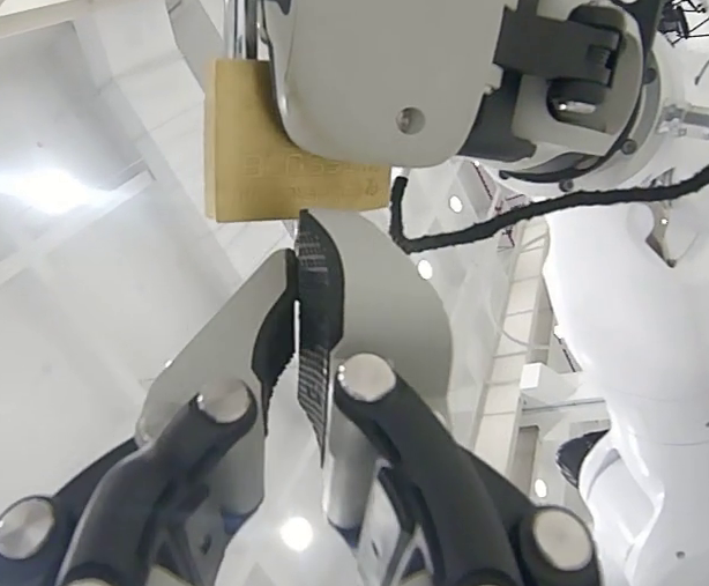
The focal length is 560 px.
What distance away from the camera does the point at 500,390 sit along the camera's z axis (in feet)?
18.740

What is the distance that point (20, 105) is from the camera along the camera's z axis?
3.047m

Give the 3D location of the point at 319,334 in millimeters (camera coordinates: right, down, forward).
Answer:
(-6, 7, 106)

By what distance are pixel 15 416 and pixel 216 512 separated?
3.497 meters

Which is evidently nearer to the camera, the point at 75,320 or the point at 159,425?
the point at 159,425

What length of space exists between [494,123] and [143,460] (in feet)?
0.332

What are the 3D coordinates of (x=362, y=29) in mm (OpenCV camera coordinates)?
(2, -47, 95)

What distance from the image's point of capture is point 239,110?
10.1 centimetres

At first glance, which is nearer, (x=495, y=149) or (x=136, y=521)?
(x=136, y=521)

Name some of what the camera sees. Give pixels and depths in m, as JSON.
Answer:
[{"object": "padlock", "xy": [262, 150], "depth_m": 0.105}]

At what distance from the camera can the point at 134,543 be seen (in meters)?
0.064

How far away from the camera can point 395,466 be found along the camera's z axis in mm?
81

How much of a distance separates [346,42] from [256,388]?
0.062 metres

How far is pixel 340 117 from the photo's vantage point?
0.100m

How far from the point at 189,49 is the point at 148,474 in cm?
451.9

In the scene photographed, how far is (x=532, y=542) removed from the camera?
0.076 meters

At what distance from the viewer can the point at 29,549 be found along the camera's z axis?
0.065m

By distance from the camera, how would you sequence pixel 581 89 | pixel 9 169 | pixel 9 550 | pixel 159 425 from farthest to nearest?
1. pixel 9 169
2. pixel 581 89
3. pixel 159 425
4. pixel 9 550
